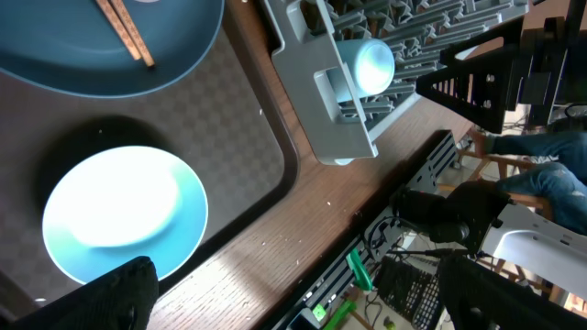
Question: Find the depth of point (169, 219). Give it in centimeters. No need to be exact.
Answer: From the lens, point (169, 219) is about 30cm away.

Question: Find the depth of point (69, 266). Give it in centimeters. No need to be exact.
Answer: From the lens, point (69, 266) is about 23cm away.

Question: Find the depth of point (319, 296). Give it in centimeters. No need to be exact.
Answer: From the lens, point (319, 296) is about 42cm away.

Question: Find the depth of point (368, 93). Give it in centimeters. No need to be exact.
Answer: From the lens, point (368, 93) is about 32cm away.

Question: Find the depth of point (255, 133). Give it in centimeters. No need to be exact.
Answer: From the lens, point (255, 133) is about 35cm away.

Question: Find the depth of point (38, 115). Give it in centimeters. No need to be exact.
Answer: From the lens, point (38, 115) is about 24cm away.

